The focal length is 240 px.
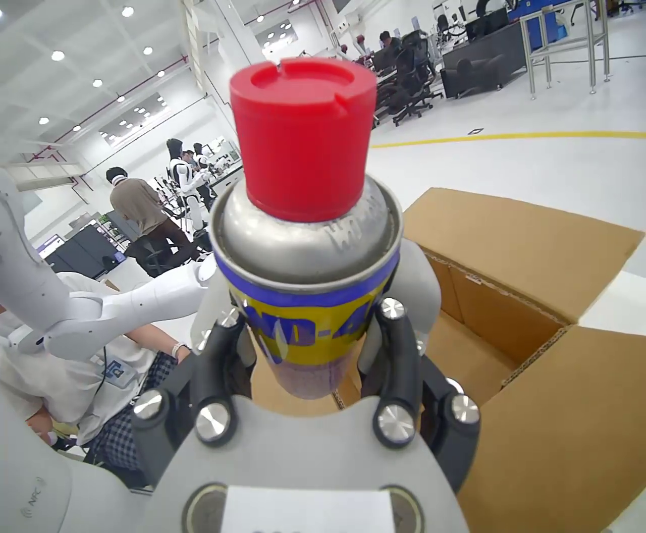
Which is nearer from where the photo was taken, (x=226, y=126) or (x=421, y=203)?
(x=421, y=203)

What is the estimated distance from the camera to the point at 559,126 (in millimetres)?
1770

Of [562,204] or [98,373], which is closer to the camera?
[98,373]

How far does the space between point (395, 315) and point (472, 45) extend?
4230 mm

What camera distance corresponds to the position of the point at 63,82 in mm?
3925

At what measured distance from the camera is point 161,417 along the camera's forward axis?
0.065 meters

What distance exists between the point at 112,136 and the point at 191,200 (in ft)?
16.013

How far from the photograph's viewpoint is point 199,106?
19.222 feet

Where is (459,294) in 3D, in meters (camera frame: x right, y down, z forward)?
(0.221, 0.058, 0.363)

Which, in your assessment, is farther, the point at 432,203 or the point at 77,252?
the point at 77,252

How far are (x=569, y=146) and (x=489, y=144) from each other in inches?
24.56

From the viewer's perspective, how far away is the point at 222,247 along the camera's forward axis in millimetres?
75

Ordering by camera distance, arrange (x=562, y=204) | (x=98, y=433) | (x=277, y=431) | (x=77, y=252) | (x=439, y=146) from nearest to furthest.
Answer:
(x=277, y=431)
(x=98, y=433)
(x=562, y=204)
(x=439, y=146)
(x=77, y=252)

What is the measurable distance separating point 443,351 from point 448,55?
4.177 m

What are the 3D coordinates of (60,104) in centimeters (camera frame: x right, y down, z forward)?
(-511.0, -306.6, 431.5)

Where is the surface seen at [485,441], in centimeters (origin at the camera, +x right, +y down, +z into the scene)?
(14.0, 15.2, 18.2)

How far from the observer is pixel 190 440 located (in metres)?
0.055

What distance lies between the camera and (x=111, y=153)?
18.204ft

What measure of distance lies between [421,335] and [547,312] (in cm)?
24.0

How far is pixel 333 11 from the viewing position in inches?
201.55

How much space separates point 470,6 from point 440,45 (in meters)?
0.597

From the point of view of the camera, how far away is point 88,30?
11.063 ft

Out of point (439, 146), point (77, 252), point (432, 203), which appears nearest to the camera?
point (432, 203)
